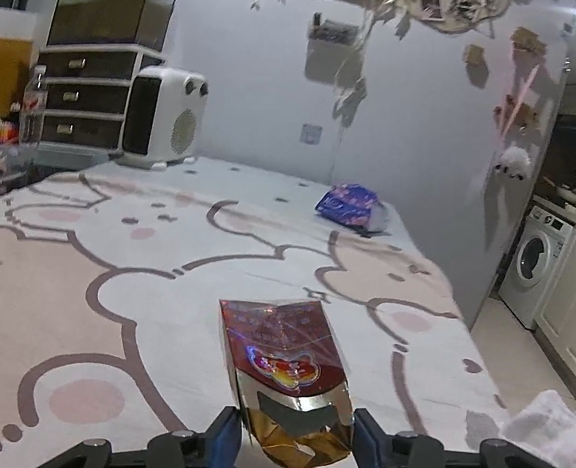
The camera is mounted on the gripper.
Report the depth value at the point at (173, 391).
around 0.243 m

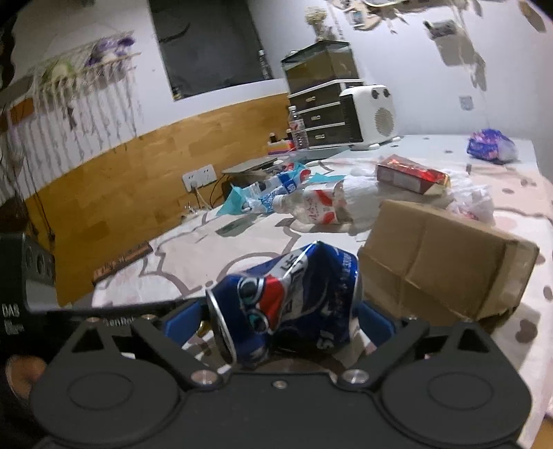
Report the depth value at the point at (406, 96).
around 0.889 m

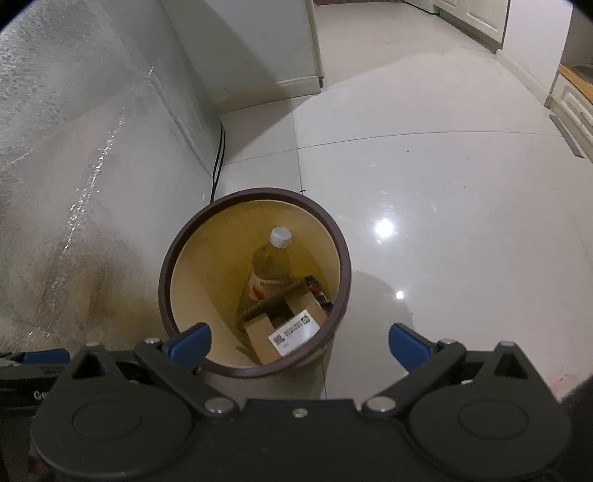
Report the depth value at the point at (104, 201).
around 0.330 m

